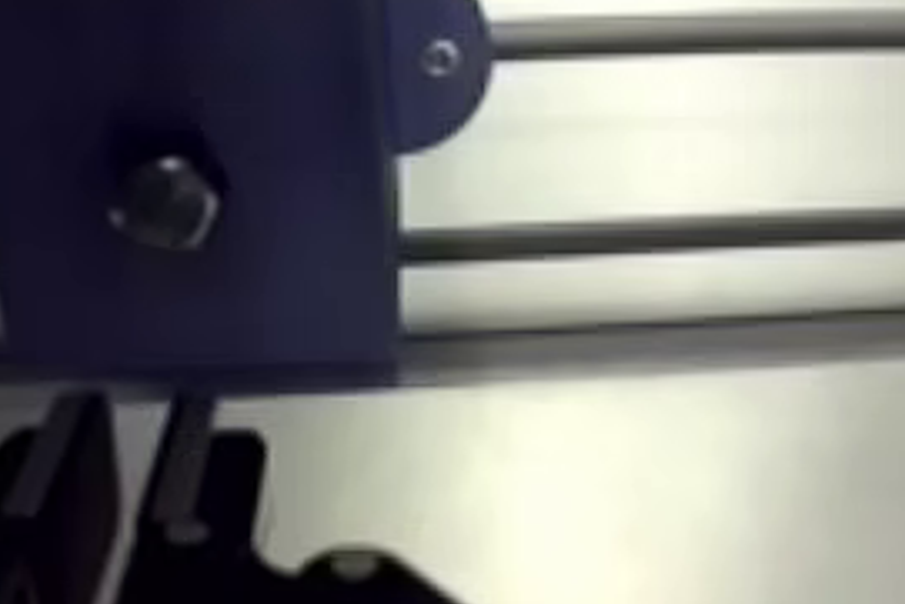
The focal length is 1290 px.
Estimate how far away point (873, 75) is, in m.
0.28
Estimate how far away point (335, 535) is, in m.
0.34
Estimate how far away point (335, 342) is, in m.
0.23
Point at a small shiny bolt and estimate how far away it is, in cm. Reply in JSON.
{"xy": [168, 198], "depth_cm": 21.1}
